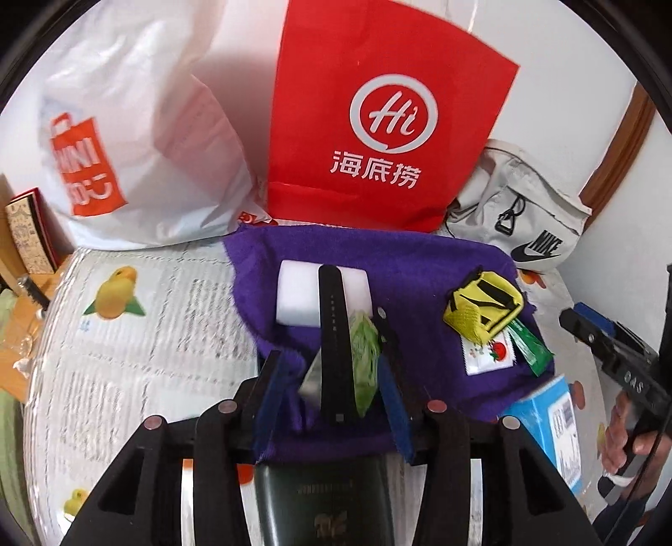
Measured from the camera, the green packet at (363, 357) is 179 millimeters away.
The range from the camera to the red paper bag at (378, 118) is 199 millimeters.
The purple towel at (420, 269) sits 301 millimeters from the camera.
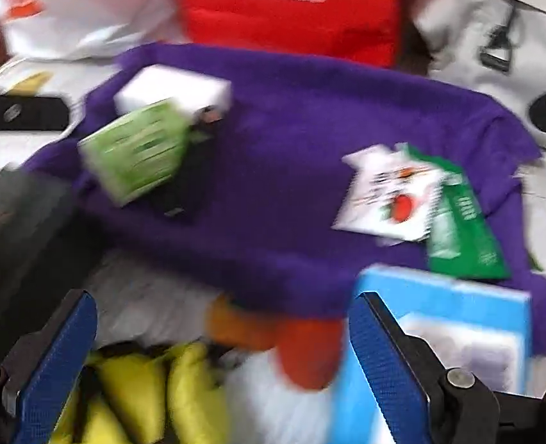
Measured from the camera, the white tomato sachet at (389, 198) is 247 millimeters away.
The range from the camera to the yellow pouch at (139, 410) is 171 millimeters.
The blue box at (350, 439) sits 133 millimeters from the camera.
